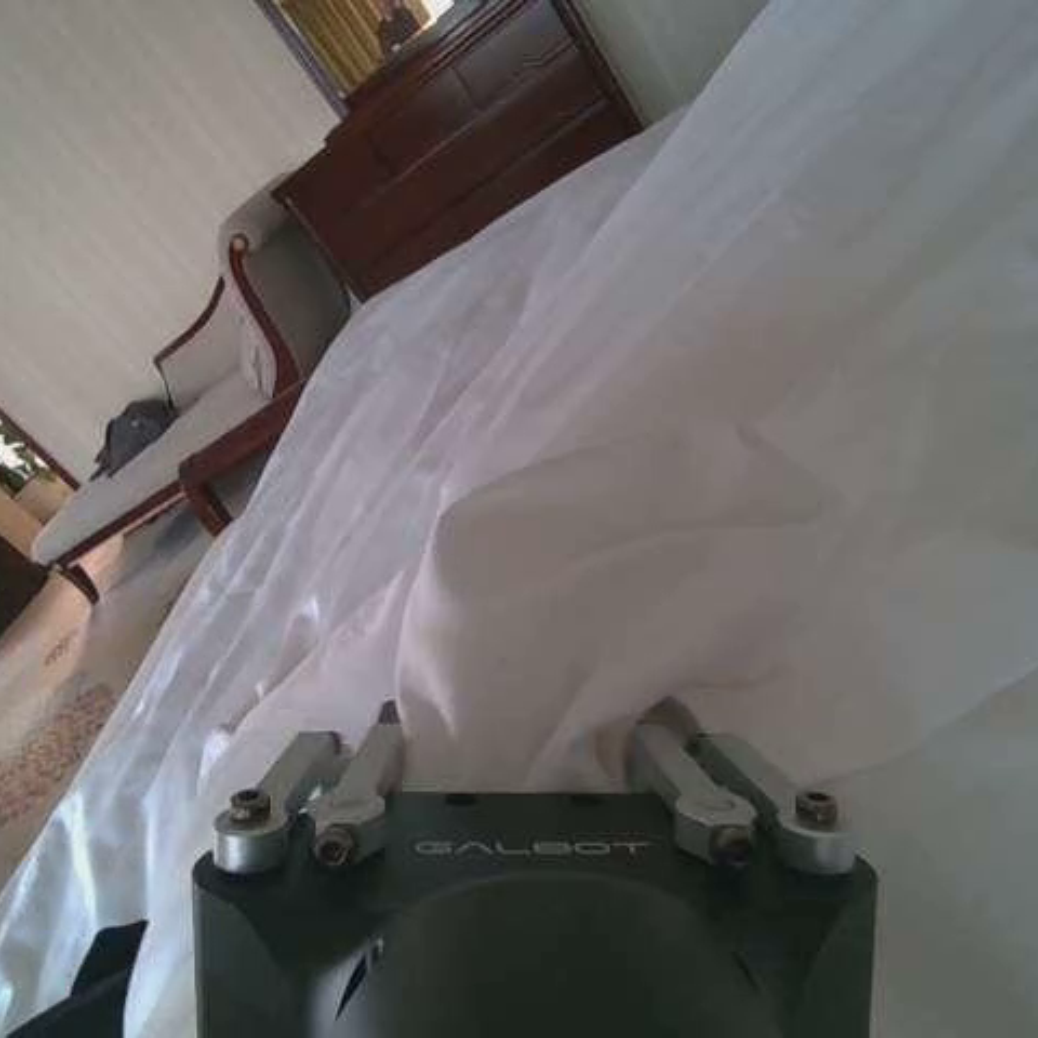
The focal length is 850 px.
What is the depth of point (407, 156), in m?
2.814
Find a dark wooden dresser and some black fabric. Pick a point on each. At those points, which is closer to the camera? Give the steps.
Dark wooden dresser: pixel (502, 98), depth ≈ 267.3 cm
Black fabric: pixel (141, 422), depth ≈ 377.4 cm
Compare the depths: 267.3 < 377.4
Closer to the camera: dark wooden dresser
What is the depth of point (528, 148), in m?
2.747
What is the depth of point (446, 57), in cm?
263.0
